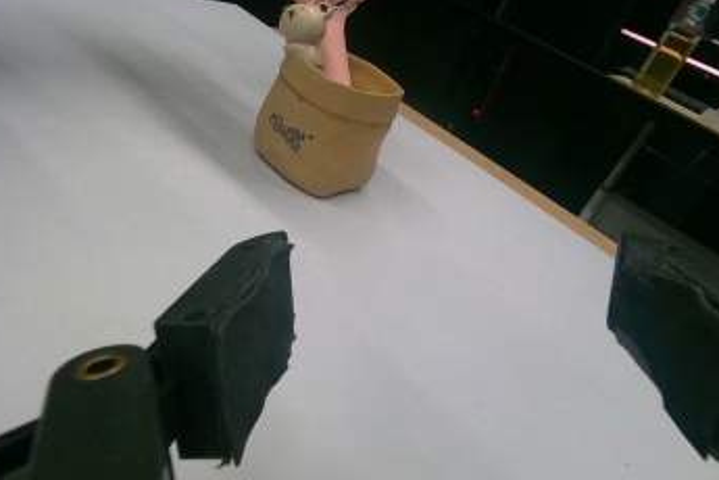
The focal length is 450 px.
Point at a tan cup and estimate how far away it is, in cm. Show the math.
Position in the image: (326, 120)
Opposite edges: (265, 98), (379, 144)
Apparent size = sqrt((379 - 265)^2 + (144 - 98)^2) = 123 px
Real size ≈ 7.9 cm
Distance from the camera = focal length * real size / apparent size = 450 * 7.9 / 123 = 28.9 cm
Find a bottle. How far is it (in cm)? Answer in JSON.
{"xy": [684, 32], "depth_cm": 107.3}
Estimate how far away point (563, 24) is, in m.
1.54
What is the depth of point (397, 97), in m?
0.28
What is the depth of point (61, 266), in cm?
18.1
